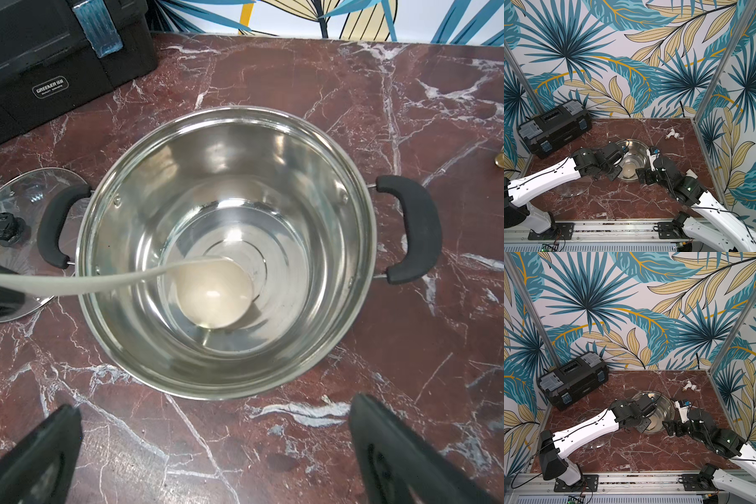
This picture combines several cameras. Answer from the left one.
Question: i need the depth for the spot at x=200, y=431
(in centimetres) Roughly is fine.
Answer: About 29 centimetres.

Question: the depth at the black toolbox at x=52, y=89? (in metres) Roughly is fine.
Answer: About 0.45 metres.

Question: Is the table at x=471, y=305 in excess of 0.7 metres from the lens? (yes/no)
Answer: No.

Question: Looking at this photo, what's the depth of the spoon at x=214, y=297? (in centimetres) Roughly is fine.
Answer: About 30 centimetres.

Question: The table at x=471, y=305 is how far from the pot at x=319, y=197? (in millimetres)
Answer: About 189 millimetres.

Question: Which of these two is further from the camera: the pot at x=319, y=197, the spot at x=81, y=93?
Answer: The spot at x=81, y=93.

